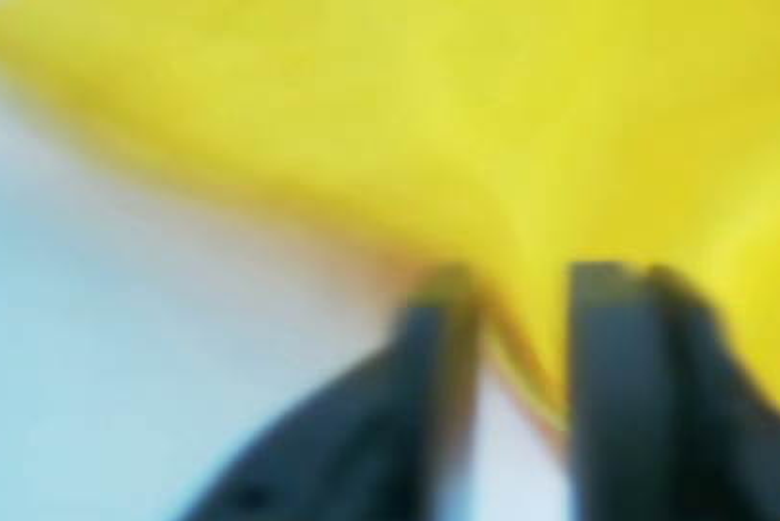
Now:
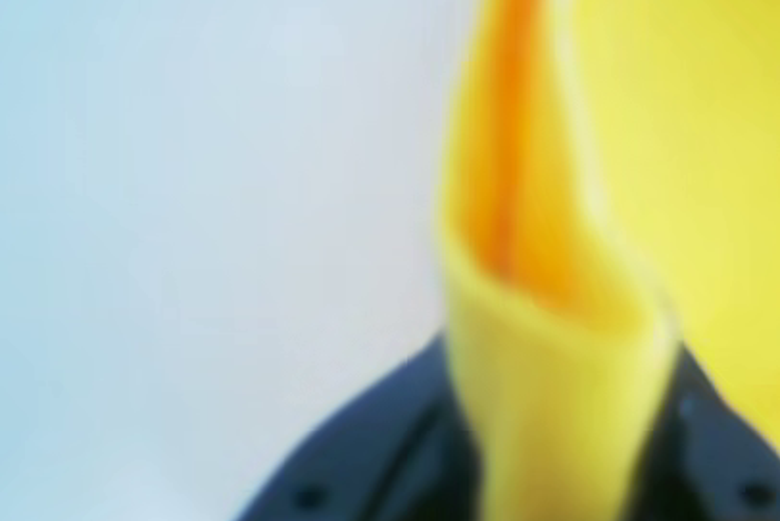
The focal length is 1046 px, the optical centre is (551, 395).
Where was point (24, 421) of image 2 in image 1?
out of view
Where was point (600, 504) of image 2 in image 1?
moved
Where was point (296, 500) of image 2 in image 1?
on the gripper
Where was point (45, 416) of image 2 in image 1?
out of view
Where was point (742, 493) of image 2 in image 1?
on the gripper
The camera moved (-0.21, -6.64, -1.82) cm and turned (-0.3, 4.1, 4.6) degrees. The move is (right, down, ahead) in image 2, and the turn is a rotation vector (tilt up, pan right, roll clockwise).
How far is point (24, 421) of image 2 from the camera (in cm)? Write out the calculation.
Match in image 1: out of view, so can't triangulate
Depth ≈ 15.3 cm
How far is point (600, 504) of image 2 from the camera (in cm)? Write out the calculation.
Match in image 1: it moved, so can't triangulate
Depth ≈ 9.6 cm
